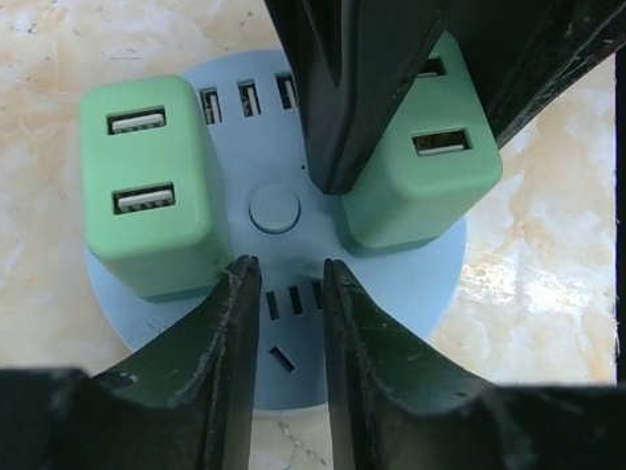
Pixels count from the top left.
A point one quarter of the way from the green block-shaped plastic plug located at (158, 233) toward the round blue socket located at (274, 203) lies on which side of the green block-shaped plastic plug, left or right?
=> right
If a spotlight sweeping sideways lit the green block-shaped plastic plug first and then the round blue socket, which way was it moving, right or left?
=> right
